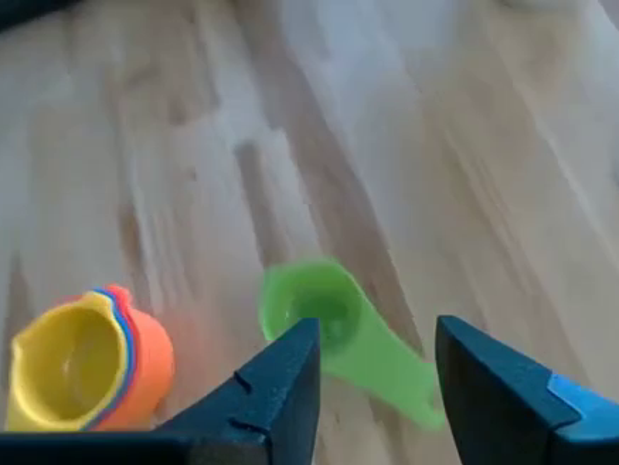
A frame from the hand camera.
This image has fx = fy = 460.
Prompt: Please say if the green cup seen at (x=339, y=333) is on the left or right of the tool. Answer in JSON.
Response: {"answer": "left"}

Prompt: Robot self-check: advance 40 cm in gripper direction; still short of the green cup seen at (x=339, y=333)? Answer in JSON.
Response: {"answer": false}

